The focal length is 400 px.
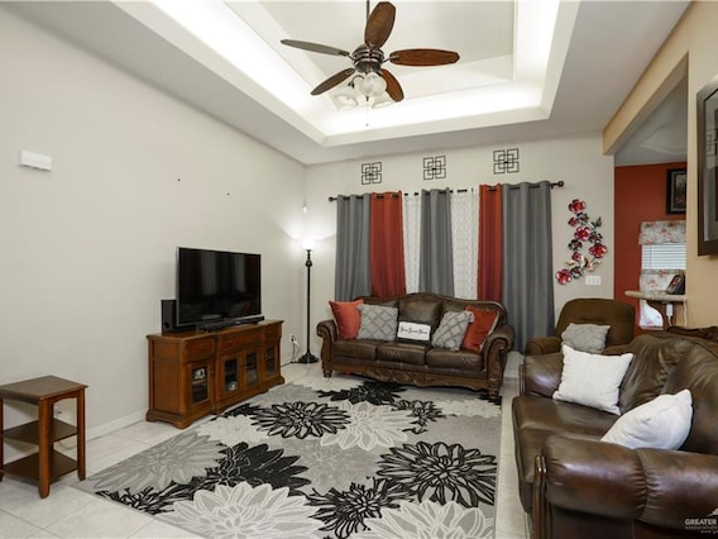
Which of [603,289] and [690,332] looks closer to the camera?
[690,332]

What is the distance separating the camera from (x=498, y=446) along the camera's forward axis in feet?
9.55

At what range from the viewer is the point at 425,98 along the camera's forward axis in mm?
4380

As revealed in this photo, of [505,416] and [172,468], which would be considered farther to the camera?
[505,416]

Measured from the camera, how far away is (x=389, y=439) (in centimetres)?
299

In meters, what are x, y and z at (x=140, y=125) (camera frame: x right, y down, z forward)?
(-1.82, -1.20, 3.29)

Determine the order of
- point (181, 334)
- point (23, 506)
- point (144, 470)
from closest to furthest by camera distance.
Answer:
point (23, 506)
point (144, 470)
point (181, 334)

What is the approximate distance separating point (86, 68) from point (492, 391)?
14.4 ft

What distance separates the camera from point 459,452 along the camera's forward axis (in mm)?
2807

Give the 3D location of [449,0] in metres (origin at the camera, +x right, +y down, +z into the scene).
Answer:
(0.70, -2.07, 3.08)

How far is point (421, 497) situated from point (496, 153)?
13.2 feet

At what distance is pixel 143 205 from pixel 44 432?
1844mm

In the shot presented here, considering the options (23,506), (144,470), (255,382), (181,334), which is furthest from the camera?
(255,382)

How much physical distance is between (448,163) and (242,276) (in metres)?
2.93

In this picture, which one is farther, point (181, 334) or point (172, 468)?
point (181, 334)

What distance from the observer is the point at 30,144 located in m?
2.54

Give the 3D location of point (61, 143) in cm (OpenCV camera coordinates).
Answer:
(-206, -87, 271)

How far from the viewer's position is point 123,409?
316cm

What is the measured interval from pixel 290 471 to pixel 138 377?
165 centimetres

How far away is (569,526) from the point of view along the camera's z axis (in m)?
1.36

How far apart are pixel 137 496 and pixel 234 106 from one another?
3248 millimetres

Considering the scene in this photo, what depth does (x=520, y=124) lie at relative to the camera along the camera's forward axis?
13.9ft

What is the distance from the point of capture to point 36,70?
101 inches
